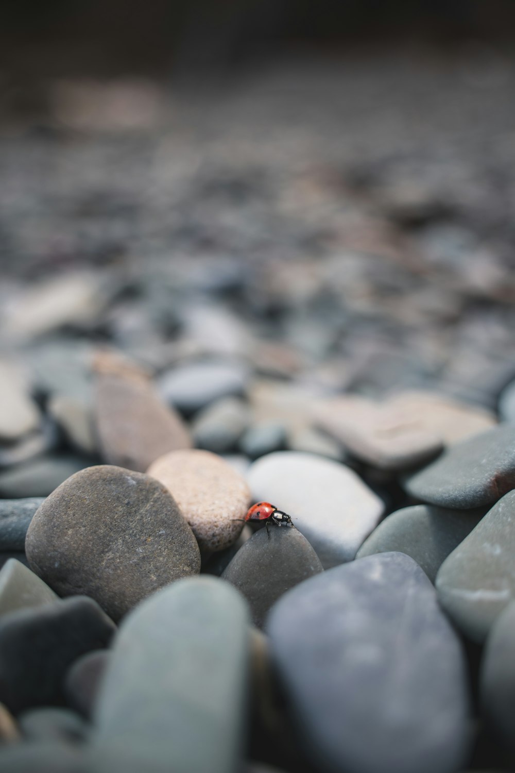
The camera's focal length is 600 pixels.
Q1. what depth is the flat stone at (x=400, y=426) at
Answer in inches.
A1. about 5.0 in

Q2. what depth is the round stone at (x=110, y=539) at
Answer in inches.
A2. about 3.4 in

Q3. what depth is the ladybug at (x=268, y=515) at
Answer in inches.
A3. about 3.5 in

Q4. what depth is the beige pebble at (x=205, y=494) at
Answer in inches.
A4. about 3.9 in

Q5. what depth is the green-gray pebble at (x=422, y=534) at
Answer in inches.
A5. about 3.7 in

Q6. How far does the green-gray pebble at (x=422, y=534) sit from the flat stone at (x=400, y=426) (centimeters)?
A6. about 3.7 cm

